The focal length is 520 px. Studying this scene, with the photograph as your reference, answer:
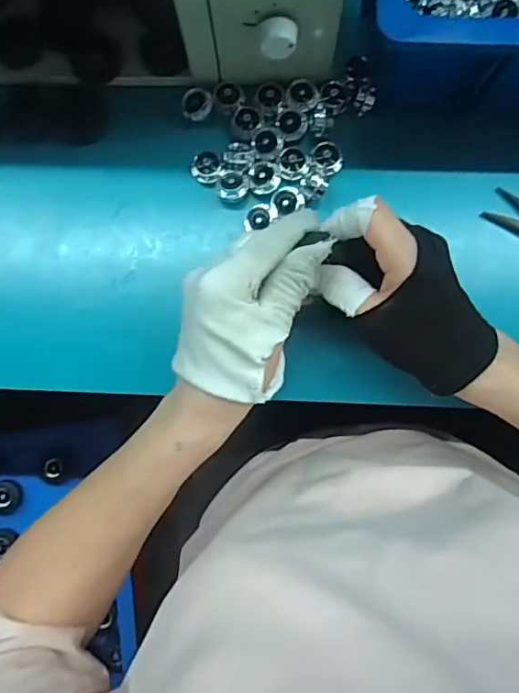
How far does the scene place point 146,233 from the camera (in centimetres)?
39.5

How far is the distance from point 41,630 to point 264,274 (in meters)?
0.238

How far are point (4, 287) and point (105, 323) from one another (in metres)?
0.085

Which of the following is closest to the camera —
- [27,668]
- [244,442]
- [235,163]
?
[27,668]

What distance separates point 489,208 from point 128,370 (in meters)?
0.299

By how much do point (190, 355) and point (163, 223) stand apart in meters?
0.140

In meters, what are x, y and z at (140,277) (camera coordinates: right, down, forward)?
(-0.090, -0.053, 0.392)

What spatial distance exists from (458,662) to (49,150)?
409mm

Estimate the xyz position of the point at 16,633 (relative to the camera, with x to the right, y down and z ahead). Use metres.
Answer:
(-0.135, 0.159, 0.300)

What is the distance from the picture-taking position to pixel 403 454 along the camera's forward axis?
1.278 ft

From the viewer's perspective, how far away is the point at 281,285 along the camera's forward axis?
0.308 m

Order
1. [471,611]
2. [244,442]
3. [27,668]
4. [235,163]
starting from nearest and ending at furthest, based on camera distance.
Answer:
[471,611], [27,668], [235,163], [244,442]

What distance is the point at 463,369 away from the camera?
31.0 cm

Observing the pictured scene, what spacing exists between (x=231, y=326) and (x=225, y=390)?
0.037 m

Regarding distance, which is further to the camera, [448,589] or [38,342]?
[38,342]

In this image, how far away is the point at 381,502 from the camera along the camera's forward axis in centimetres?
32.3

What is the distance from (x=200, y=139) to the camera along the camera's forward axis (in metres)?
0.391

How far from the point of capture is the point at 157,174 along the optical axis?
39.5 centimetres

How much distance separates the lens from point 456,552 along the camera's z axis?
0.868 feet

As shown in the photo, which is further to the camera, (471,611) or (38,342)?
(38,342)

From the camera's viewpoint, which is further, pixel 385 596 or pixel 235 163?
pixel 235 163

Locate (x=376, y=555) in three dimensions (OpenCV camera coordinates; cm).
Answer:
(6.0, 10.6, 27.2)

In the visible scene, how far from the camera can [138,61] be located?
388 millimetres
